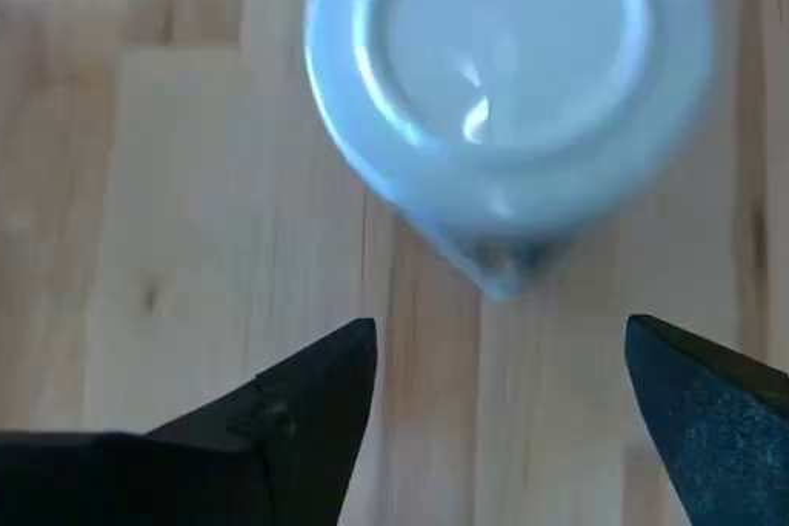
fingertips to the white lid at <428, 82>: 5.6 centimeters.
